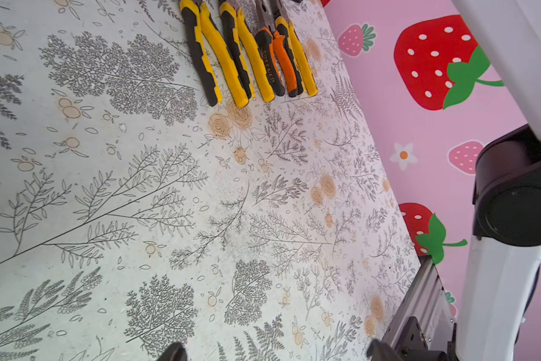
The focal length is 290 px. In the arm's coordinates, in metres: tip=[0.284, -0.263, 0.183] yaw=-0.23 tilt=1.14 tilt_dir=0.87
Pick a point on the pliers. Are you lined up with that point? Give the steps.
Pliers: at (195, 10)
Spot straight below the gripper: (125, 350)
Offset right in the picture ≈ -0.008 m (measured parallel to the ground, though from here the point appears right of the landing spot)
Offset up in the picture ≈ 0.310 m
Picture right, in the arm's axes = (cos(yaw), sin(yaw)) = (cos(-0.23), sin(-0.23)) = (0.974, -0.228)
Picture up, in the arm's axes = (-sin(yaw), cos(yaw)) = (0.228, 0.974)
Move = offset right × picture right + offset up × picture up = -0.008 × (0.974, -0.228) + 0.310 × (0.228, 0.974) = (0.063, 0.304) m
Target = tip + move = (0.284, -0.263) + (0.063, 0.304) = (0.347, 0.041) m
Distance to move = √(0.063² + 0.304²) = 0.310 m
Lined up (within 0.02 m)? 0.310 ≥ 0.02, so no
